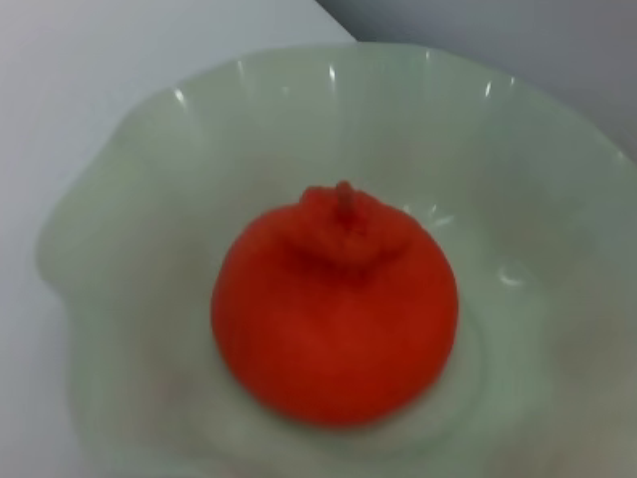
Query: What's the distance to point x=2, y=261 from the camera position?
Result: 378 millimeters
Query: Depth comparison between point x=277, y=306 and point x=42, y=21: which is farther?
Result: point x=42, y=21
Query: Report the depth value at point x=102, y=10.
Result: 471 millimeters
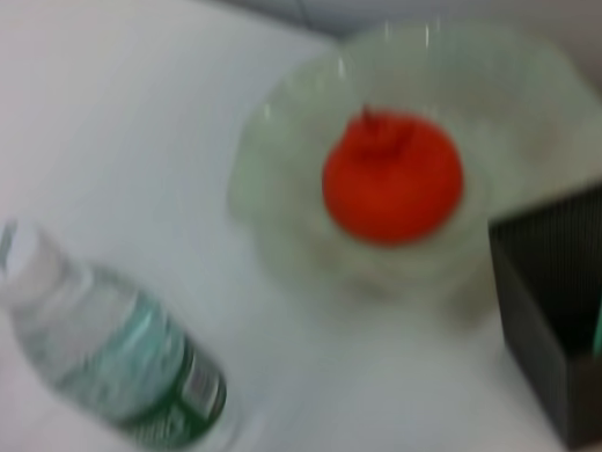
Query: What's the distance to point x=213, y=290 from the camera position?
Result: 448 millimeters
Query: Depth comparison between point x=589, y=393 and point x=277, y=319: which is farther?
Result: point x=277, y=319
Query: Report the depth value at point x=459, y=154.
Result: 419 millimeters
